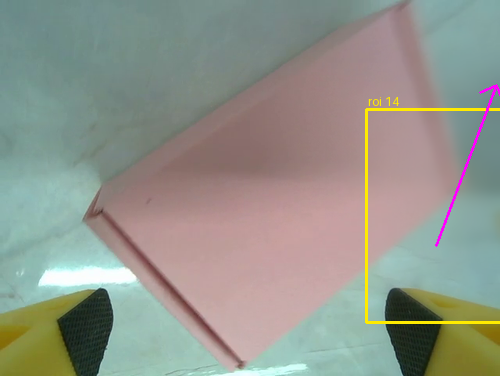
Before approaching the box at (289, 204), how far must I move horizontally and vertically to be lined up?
Right 0.7 inches, up 0.3 inches.

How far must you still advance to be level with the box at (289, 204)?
1.9 inches.

